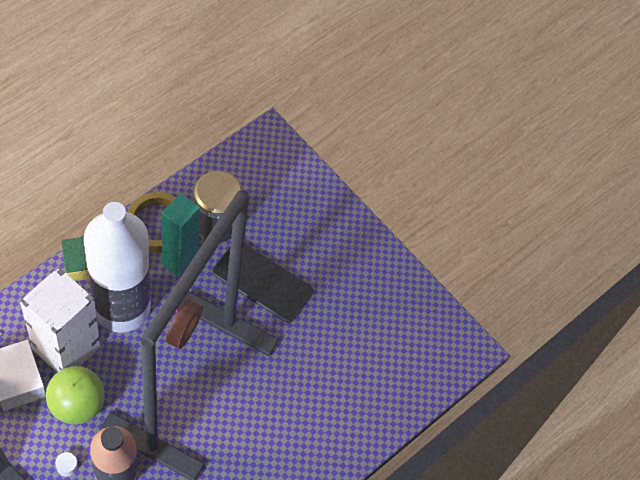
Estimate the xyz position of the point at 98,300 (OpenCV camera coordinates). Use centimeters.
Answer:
(-32.4, 8.9, 187.8)

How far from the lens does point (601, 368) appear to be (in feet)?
9.399

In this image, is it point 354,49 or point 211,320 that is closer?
point 211,320

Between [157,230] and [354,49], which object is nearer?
[157,230]

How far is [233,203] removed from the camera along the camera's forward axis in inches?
62.91

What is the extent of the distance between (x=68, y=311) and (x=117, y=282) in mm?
80

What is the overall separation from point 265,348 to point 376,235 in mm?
274

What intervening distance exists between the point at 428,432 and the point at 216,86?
0.980 m

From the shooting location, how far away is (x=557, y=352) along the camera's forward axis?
4.627 feet

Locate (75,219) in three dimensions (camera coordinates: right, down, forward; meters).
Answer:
(-0.552, -0.046, 2.894)

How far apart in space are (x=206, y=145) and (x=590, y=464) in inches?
44.60

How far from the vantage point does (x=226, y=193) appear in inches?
77.23

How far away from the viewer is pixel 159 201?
205.4 centimetres

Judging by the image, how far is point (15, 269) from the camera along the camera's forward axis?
2.824 m

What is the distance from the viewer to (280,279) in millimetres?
2019

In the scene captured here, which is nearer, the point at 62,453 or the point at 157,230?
the point at 62,453

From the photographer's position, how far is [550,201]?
304.6 cm
